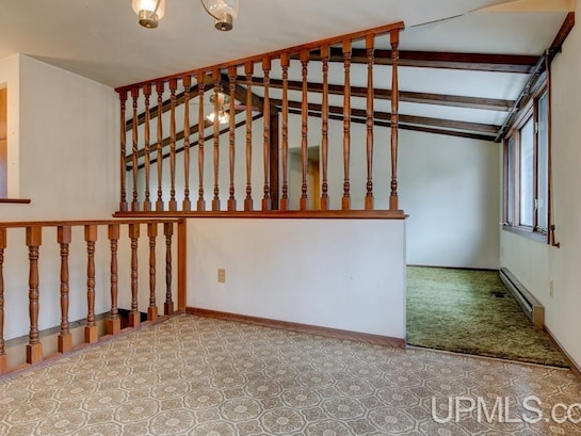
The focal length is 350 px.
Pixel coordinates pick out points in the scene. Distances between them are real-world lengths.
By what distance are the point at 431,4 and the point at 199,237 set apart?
2571 millimetres

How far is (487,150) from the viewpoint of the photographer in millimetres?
5716

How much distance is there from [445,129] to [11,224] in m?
5.81

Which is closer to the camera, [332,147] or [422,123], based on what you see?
[422,123]

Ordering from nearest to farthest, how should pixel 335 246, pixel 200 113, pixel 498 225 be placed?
pixel 335 246, pixel 200 113, pixel 498 225

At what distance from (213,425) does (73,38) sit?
2955 millimetres

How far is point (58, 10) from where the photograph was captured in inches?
91.8

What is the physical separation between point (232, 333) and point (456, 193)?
471cm

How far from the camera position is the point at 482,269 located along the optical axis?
19.1ft

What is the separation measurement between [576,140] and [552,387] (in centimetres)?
142

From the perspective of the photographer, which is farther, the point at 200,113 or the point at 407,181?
the point at 407,181

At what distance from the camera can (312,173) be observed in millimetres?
7814

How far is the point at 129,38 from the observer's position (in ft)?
8.96

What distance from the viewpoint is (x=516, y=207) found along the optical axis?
14.9 ft

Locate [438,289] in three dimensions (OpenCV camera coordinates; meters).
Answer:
(1.84, 0.89, 4.41)

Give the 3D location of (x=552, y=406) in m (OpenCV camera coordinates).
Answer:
(1.27, 0.91, 1.72)

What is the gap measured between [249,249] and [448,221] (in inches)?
165

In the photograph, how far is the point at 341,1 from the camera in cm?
228

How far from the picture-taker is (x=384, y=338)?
2.54 metres

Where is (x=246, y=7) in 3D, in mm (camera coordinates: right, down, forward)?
(-296, -1413, 2346)

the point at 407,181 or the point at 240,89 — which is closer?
the point at 240,89

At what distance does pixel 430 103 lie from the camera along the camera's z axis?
4.18 metres

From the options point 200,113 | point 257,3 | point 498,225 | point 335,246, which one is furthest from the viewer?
point 498,225
